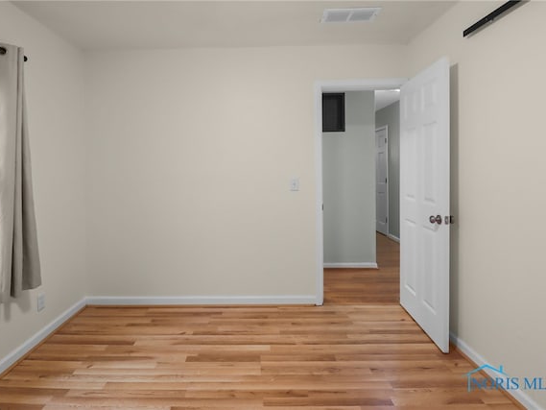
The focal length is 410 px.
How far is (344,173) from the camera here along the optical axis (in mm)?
5419

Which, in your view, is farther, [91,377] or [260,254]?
[260,254]

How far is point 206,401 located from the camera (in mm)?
2225

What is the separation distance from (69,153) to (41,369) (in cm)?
177

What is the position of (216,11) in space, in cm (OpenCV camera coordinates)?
(-40, -138, 288)

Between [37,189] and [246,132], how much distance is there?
1.79 m

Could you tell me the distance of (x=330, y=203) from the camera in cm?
541

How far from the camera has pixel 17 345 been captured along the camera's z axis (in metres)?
2.71

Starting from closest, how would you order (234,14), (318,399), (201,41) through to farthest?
(318,399), (234,14), (201,41)

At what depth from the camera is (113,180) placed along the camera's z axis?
3790 mm

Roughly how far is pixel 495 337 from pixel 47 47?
3.73m

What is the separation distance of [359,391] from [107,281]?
2.58m

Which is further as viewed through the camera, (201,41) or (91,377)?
(201,41)

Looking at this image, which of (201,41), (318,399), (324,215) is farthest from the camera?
(324,215)

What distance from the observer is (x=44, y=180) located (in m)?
3.07

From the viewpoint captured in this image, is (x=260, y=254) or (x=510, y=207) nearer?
(x=510, y=207)

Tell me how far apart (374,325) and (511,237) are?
143cm

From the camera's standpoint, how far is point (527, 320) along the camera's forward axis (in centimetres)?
217

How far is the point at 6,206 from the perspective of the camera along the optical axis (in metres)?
2.41

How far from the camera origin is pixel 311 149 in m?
3.79

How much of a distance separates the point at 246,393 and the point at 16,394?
131 cm

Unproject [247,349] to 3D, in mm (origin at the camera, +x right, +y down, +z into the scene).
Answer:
(-184, 1026, 2879)

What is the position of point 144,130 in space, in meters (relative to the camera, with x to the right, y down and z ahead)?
(-1.20, -0.70, 3.77)
